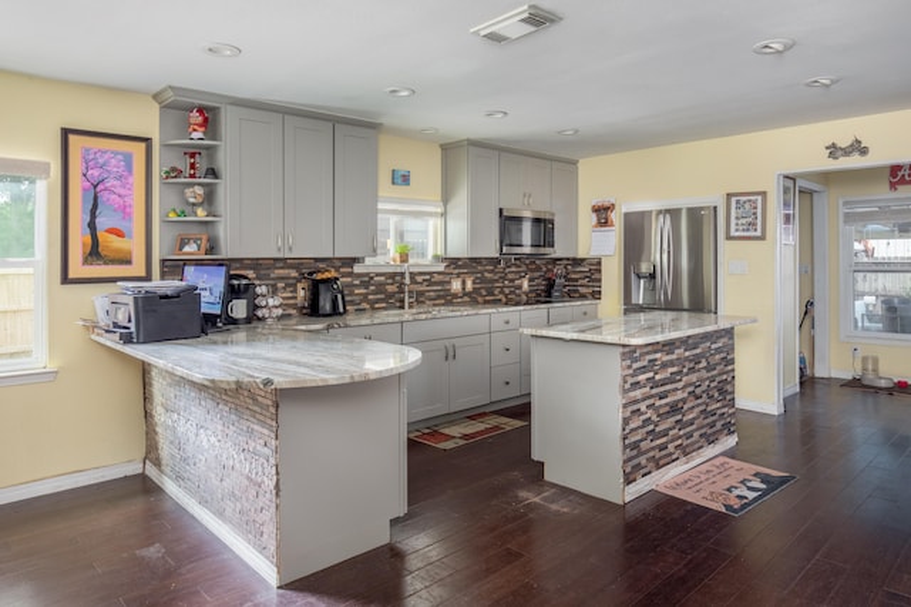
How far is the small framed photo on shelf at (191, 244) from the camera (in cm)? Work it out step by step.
Endpoints: (175, 244), (208, 244)
Actual span ≈ 21.6 cm
Apparent span = 208 − 175 = 33 px
Focal length ≈ 610 px
Depth = focal length × actual span ÷ apparent span = 610 × 21.6 ÷ 33 = 399.3 cm
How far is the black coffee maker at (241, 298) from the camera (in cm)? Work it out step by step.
Endpoints: (243, 274), (238, 324)
Actual span ≈ 32.2 cm
Apparent span = √((243 − 238)² + (324 − 274)²) = 50 px
Depth = focal length × actual span ÷ apparent span = 610 × 32.2 ÷ 50 = 392.8 cm
